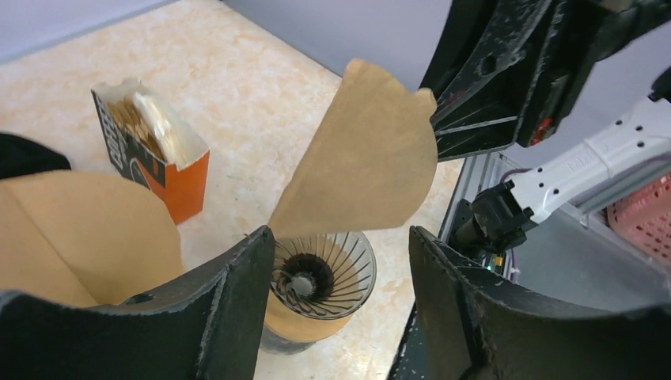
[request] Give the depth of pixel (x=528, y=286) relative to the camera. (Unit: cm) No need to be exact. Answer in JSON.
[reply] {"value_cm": 60}
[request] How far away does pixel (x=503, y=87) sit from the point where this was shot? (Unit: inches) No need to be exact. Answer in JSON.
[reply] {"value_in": 7}
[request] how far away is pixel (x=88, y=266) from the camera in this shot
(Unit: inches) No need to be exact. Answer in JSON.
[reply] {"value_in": 9}
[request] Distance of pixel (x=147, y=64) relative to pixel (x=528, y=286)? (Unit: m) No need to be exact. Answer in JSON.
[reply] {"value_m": 0.78}
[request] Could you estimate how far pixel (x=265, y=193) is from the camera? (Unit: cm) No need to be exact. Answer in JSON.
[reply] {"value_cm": 53}
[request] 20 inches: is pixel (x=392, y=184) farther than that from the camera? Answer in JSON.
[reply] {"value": false}
